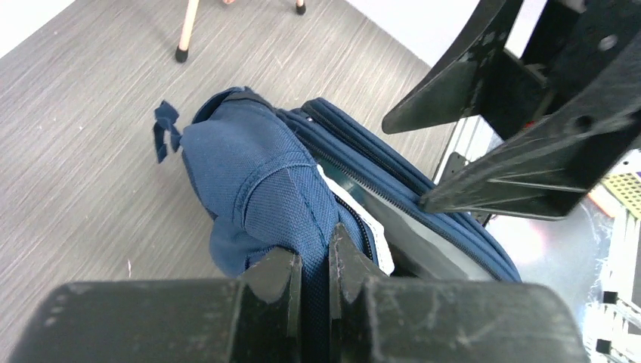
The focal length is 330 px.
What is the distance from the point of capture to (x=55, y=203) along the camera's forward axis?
45.8cm

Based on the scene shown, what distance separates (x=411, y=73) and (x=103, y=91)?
0.602 meters

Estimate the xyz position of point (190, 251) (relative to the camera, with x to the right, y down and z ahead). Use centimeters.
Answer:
(-19.9, 10.6, 50.0)

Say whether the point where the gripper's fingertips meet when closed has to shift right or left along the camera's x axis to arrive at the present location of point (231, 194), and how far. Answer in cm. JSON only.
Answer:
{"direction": "left", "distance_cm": 3.2}

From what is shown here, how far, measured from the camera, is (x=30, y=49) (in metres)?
0.495

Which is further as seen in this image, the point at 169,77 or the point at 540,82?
the point at 169,77

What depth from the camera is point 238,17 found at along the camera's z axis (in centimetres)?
62.5

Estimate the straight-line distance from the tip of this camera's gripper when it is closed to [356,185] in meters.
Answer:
0.048

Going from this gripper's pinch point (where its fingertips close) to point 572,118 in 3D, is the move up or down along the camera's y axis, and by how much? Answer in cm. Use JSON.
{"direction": "up", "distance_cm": 4.7}

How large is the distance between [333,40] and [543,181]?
0.602 meters

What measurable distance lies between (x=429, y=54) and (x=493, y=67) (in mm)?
612

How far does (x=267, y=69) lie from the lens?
618 millimetres

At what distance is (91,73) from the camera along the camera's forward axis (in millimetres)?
515

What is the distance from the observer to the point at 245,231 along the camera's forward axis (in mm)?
127

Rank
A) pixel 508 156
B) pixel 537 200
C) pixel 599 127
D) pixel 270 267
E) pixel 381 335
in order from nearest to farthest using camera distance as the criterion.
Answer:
pixel 381 335 < pixel 270 267 < pixel 599 127 < pixel 508 156 < pixel 537 200

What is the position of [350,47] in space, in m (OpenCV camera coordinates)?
(0.064, -0.289, 0.697)

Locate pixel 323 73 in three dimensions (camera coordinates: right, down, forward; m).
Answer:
(0.007, -0.219, 0.658)

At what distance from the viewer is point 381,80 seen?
0.701 m

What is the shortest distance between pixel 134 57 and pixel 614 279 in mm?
1156

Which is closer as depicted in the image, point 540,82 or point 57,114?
point 540,82

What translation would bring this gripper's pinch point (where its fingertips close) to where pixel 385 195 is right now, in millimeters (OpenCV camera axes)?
(40, -11, 36)

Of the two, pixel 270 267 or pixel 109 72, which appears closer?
pixel 270 267

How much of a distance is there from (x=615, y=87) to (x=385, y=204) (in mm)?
112

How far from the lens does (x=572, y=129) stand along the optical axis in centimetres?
14.8

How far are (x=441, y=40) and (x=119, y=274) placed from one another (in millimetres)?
772

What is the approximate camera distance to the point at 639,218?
874 mm

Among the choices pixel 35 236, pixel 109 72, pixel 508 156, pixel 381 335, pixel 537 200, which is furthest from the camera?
pixel 109 72
